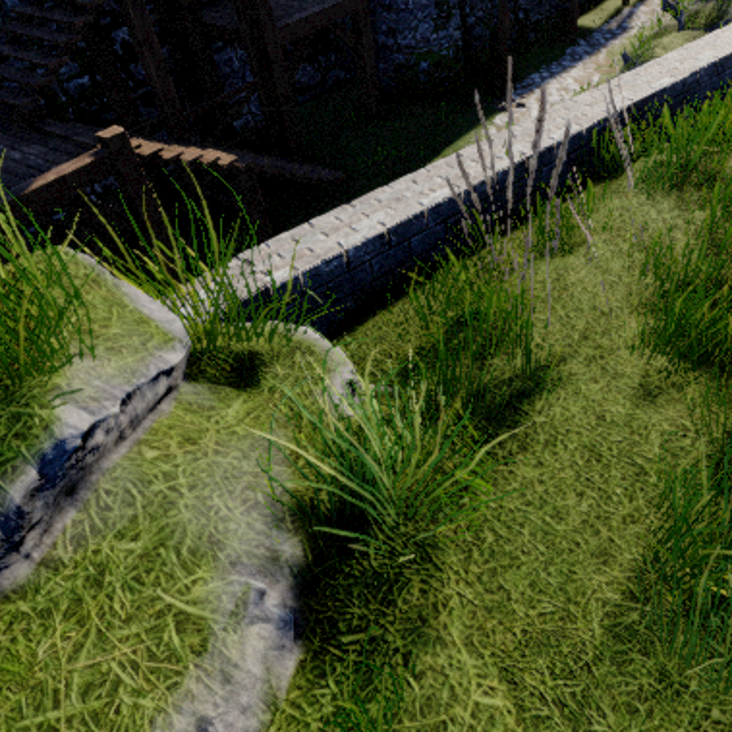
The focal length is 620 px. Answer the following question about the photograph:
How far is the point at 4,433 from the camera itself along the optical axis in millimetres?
2127

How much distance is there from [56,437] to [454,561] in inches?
58.8

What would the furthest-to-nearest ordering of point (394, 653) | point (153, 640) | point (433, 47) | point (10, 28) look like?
1. point (433, 47)
2. point (10, 28)
3. point (394, 653)
4. point (153, 640)

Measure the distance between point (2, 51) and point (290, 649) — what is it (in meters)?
12.1

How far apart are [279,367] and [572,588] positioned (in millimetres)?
1733

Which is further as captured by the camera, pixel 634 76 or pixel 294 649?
pixel 634 76

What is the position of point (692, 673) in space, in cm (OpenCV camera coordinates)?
(115, 109, 202)

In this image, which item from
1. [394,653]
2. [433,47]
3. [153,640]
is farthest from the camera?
[433,47]

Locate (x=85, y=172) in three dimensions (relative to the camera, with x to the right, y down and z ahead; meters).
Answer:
(-3.80, -2.67, 9.28)

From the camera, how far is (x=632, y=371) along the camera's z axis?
310 cm

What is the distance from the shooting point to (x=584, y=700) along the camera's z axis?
2.03 metres

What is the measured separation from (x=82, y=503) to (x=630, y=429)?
2302mm

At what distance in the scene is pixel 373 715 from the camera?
6.72 feet

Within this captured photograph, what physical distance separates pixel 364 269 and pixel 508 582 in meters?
2.74

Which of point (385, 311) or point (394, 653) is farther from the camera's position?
point (385, 311)

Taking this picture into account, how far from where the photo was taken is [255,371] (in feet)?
10.4

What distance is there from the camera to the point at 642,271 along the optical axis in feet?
11.9

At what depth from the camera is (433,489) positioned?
2.59 metres

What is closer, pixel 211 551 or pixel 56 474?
pixel 56 474

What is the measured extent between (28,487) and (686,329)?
2.88 meters

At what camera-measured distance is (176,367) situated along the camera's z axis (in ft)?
9.32

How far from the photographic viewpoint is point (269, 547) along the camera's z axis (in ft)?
7.98

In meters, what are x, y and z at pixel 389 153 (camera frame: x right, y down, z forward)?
(0.66, -5.13, 15.14)
